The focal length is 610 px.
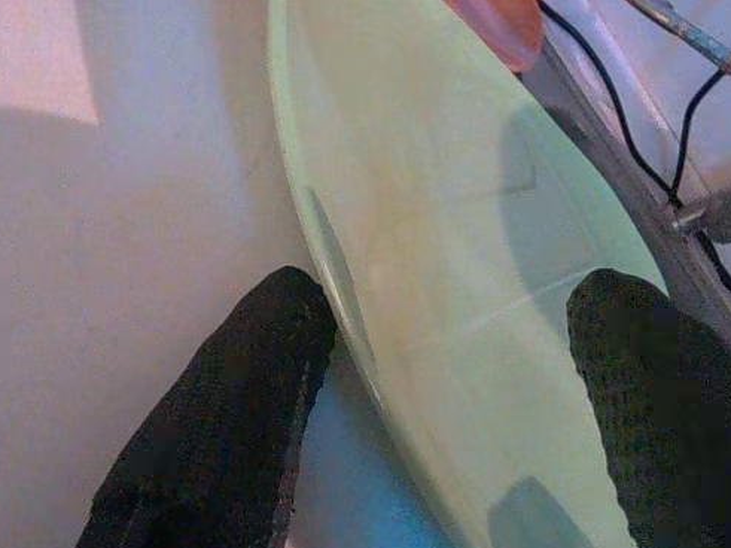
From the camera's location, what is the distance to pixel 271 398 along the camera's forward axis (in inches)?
2.99

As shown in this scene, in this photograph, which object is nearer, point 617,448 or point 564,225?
point 617,448

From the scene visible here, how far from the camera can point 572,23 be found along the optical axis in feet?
1.57

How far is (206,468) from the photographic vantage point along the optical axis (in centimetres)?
6.3

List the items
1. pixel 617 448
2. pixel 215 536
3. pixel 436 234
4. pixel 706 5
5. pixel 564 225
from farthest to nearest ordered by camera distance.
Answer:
pixel 706 5, pixel 564 225, pixel 436 234, pixel 617 448, pixel 215 536

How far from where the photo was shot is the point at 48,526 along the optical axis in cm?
7.5

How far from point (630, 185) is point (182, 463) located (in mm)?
486

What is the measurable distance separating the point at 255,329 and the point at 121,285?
0.03 metres

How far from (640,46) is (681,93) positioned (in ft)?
0.19

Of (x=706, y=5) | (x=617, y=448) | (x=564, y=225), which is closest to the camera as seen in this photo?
(x=617, y=448)

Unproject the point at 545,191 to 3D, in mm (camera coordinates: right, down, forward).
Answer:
(72, -33, 239)

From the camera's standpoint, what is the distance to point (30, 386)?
0.08 metres

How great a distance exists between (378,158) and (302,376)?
90mm

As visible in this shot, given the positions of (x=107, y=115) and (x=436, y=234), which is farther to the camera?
(x=436, y=234)

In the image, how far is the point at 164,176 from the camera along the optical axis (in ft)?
0.36

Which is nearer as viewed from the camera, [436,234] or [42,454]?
[42,454]

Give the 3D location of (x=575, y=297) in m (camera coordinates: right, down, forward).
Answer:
(0.036, 0.004, 0.103)

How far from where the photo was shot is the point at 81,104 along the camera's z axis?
105 mm

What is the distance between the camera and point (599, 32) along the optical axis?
0.48 m

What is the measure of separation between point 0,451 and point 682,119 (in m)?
0.57

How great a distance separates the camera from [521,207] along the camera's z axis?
22.2cm

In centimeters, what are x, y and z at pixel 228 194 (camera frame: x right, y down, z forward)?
(-2.7, -1.5, 11.8)

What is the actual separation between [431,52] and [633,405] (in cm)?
15.3
